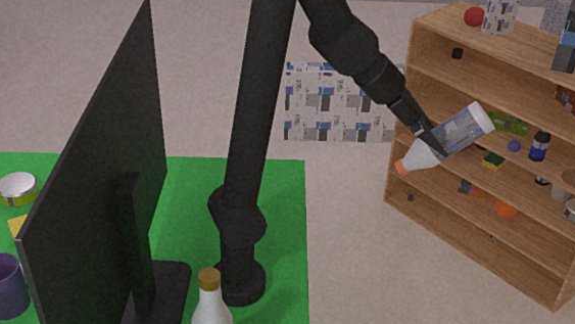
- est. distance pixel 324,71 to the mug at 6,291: 1.86 meters.
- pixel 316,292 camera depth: 2.17 meters.
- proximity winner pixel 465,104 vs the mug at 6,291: The mug at 6,291.
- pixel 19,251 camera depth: 0.62 meters.
